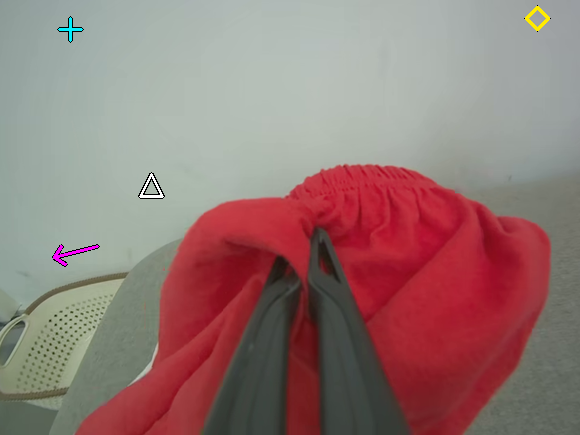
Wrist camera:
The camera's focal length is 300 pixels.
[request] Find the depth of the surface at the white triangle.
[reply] 17.4 in
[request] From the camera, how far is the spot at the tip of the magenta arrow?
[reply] 20.1 in
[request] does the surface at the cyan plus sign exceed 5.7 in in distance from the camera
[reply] Yes
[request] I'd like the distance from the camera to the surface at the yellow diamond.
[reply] 13.3 in
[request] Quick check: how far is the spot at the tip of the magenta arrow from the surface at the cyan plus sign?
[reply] 14.8 in
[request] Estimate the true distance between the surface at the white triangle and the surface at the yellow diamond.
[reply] 22.0 in
